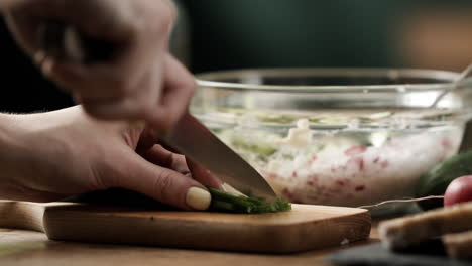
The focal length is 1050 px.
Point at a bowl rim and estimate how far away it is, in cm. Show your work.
Location: (327, 72)
Edge pixels: (196, 80), (458, 76)
Span in pixels = √((458 − 196)² + (80 − 76)²) = 262 px
True span ≈ 22.0 cm
Distance = focal length × true span ÷ span in pixels = 1050 × 22.0 ÷ 262 = 88.2 cm
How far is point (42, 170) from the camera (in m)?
0.622
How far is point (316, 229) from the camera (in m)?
0.582
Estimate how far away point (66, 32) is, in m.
0.453
